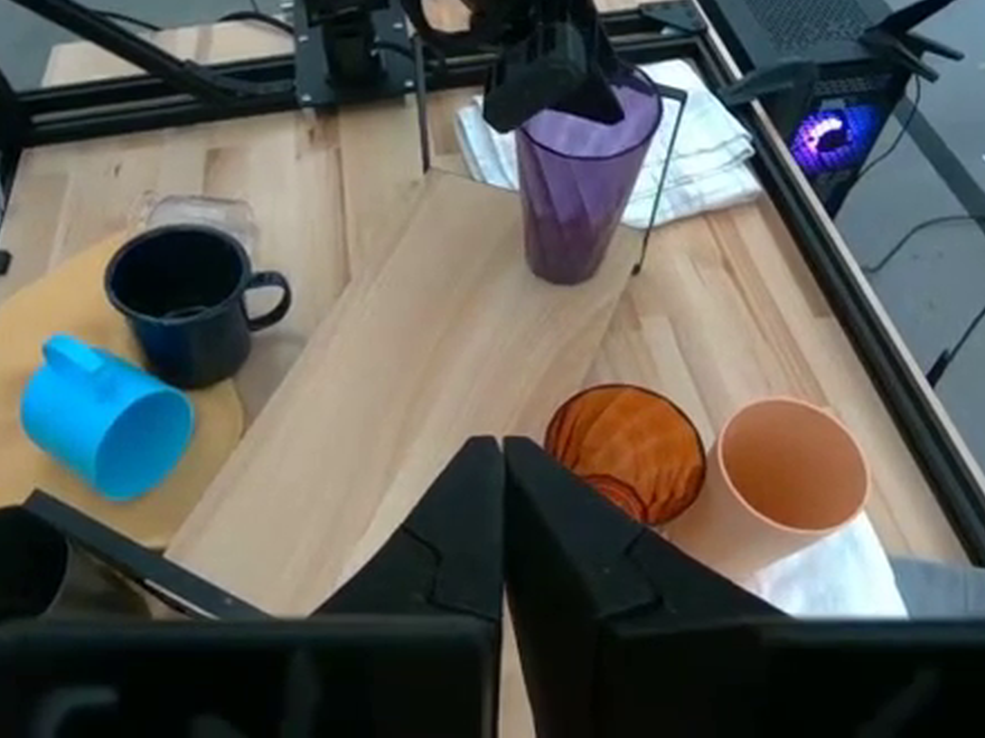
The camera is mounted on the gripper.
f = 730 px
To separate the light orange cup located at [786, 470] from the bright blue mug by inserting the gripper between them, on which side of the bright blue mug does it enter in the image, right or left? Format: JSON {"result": "right"}
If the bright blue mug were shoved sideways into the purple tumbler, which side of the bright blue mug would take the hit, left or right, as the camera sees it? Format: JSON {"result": "right"}
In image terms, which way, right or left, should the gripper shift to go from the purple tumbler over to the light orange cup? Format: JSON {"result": "right"}
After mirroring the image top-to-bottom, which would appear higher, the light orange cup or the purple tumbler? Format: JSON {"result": "the light orange cup"}
